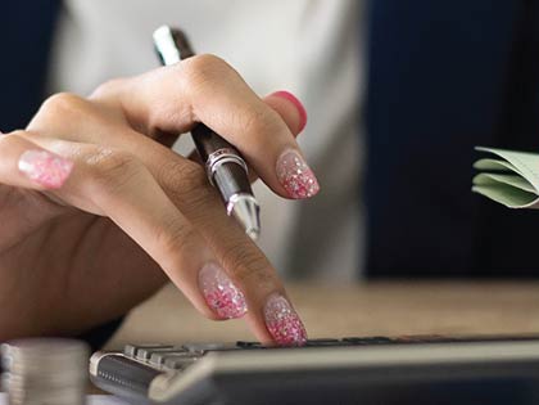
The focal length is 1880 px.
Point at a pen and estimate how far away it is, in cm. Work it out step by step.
Location: (214, 145)
Opposite edges: (159, 26), (256, 238)
Apparent span = √((256 - 159)² + (238 - 26)²) = 233 px
True span ≈ 7.6 cm
Depth = focal length · true span / apparent span = 1880 · 7.6 / 233 = 61.3 cm
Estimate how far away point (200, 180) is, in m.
0.623
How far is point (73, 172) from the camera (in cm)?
59.5
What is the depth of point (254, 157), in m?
0.620
